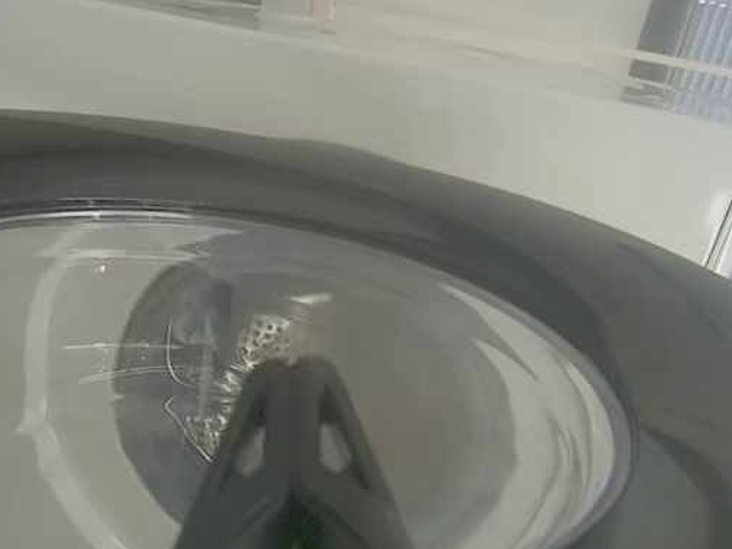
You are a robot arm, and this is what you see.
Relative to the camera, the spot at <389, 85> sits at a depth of 426 mm.
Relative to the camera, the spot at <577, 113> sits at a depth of 424 mm.
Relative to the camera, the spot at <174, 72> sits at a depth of 439 mm.
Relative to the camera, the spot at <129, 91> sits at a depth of 448 mm.
